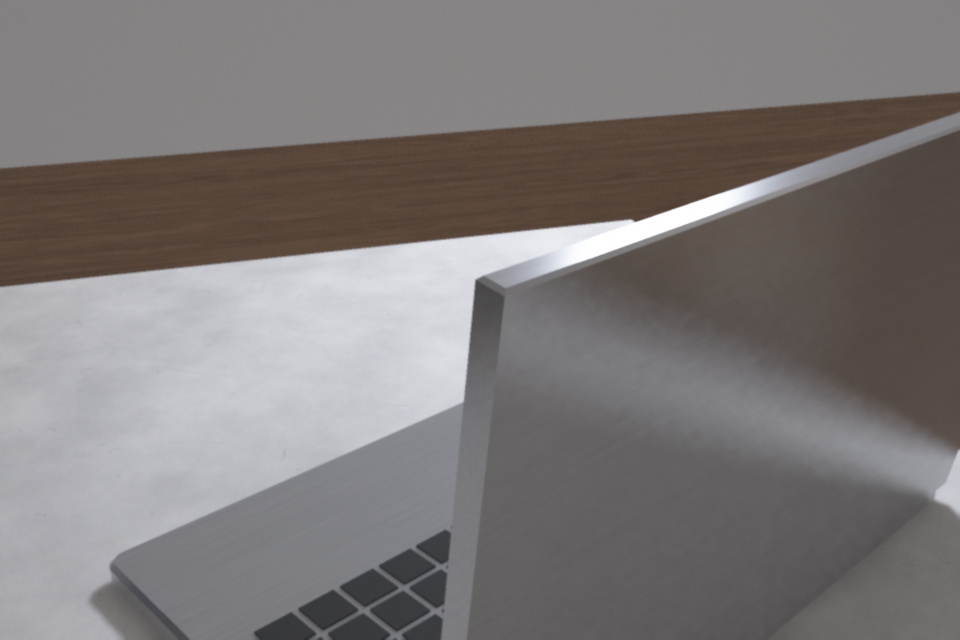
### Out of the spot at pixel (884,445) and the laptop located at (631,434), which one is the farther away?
The spot at pixel (884,445).

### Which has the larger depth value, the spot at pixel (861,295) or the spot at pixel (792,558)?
The spot at pixel (792,558).

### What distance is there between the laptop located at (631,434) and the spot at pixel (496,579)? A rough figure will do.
5 centimetres.

